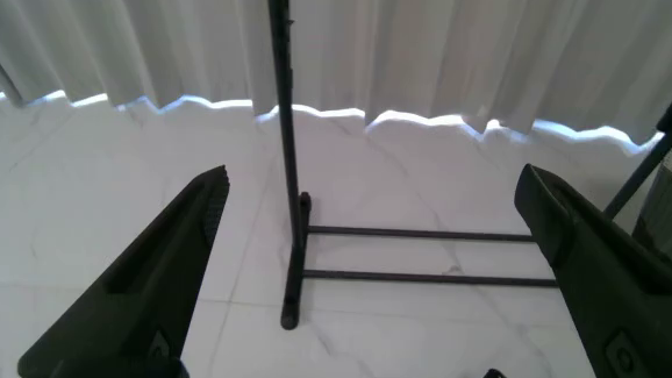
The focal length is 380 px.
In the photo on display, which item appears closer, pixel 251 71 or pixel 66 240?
pixel 66 240

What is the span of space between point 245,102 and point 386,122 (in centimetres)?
54.9

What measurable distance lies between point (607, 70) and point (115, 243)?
1.618 m

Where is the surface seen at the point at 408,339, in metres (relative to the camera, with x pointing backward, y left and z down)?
(-0.836, -0.163, 0.335)

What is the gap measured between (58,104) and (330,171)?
1.104m

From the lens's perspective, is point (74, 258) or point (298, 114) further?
point (298, 114)

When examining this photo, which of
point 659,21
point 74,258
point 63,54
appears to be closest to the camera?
point 74,258

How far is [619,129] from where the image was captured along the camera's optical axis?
55.68 inches

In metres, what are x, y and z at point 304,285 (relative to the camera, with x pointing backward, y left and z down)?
(-0.928, 0.078, 0.238)

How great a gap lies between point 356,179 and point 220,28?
688 mm

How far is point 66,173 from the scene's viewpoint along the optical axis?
118.5 centimetres

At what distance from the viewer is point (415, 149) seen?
1.335m

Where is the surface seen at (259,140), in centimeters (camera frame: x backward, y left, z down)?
(-134.2, 26.9, -17.4)

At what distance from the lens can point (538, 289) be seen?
36.89 inches

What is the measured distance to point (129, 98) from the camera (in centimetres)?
144.2

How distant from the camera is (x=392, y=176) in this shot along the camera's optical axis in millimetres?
1228

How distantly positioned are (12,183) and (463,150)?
146.0 centimetres

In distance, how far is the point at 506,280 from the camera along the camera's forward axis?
0.944 metres

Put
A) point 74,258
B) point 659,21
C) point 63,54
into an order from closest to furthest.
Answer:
point 74,258
point 659,21
point 63,54

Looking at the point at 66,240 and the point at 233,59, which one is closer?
the point at 66,240

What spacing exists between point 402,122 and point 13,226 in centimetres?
126.4

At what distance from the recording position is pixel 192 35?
1.297 m

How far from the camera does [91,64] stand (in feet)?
4.467
